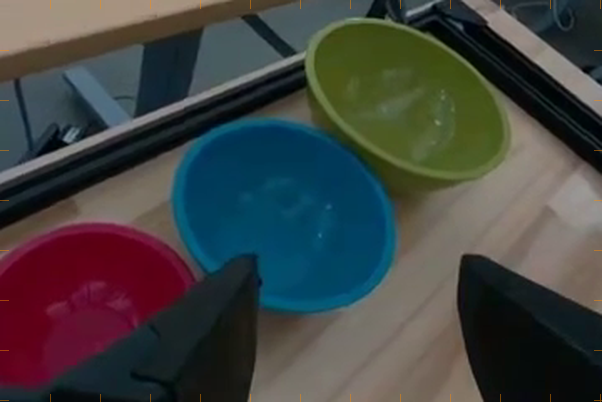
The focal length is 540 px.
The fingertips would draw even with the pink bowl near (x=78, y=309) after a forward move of 188 mm.
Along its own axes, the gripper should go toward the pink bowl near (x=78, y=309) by 160 mm left and 126 mm down.
